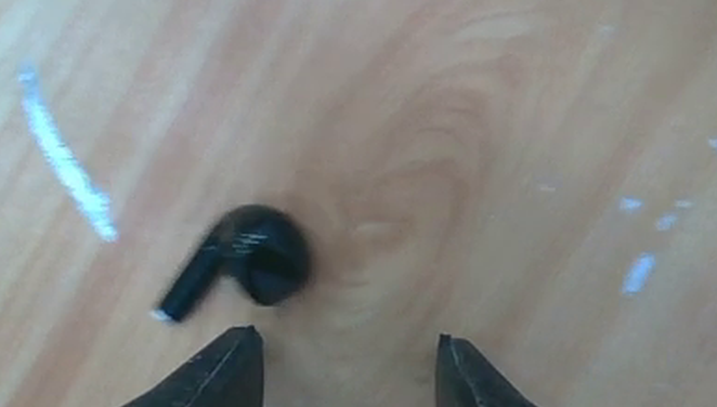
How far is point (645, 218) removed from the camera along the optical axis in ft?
0.472

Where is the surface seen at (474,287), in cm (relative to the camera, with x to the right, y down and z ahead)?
(2.2, 1.6, 14.8)

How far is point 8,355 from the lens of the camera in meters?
0.153

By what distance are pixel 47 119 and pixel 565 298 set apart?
100 millimetres

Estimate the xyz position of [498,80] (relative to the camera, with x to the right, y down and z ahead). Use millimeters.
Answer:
(25, -21, 140)

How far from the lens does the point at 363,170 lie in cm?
14.4

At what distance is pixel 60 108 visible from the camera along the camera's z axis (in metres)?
0.144

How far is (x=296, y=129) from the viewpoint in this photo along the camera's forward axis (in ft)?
0.469

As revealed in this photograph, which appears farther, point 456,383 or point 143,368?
point 143,368

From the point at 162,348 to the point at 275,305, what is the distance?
0.024 metres

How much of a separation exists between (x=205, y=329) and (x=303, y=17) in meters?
0.060

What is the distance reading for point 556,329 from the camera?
149 mm

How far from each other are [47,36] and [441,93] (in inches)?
2.72

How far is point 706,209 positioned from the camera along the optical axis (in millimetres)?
143

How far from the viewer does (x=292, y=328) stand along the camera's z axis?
15.0cm

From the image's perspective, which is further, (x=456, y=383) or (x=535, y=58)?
(x=535, y=58)

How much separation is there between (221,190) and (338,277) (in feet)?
0.087

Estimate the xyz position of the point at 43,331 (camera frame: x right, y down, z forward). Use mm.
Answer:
(-60, 25, 152)

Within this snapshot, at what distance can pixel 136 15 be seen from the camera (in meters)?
0.140

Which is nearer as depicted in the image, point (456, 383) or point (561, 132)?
point (456, 383)

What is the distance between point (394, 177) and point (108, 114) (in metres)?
0.052
